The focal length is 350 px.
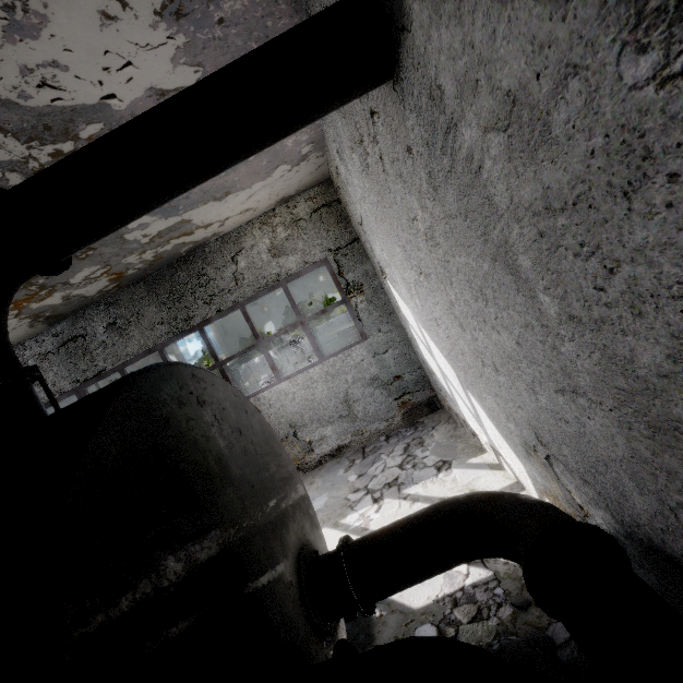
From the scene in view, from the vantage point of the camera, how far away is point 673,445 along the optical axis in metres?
1.73

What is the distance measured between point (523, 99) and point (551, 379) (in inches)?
74.3

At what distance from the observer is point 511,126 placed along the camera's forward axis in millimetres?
1754

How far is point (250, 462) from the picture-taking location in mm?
3588

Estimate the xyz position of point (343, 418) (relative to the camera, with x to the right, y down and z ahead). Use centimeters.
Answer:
(3, 214, 968)

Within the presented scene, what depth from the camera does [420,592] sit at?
13.8 feet

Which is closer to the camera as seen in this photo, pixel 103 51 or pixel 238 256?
pixel 103 51

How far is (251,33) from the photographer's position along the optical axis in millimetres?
4180

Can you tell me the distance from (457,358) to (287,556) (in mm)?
3434

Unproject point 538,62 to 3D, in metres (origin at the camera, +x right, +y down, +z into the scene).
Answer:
(0.80, -1.13, 1.43)

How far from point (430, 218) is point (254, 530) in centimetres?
335

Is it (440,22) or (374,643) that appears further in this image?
(374,643)

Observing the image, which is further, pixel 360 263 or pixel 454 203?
pixel 360 263

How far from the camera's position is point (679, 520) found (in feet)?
6.49

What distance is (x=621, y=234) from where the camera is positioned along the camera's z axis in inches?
56.6

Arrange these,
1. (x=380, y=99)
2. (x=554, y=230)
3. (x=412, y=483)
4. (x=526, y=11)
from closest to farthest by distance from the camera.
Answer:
(x=526, y=11) → (x=554, y=230) → (x=380, y=99) → (x=412, y=483)

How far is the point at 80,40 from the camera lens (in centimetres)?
337

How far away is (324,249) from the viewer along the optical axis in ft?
30.8

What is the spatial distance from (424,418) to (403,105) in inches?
314

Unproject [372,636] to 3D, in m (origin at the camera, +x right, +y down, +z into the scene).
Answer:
(0.35, 3.36, 3.96)

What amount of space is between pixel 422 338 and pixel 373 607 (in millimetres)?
4912

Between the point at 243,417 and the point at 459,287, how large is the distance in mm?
2750

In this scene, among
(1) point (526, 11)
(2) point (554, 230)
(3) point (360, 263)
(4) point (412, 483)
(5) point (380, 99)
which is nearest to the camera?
(1) point (526, 11)
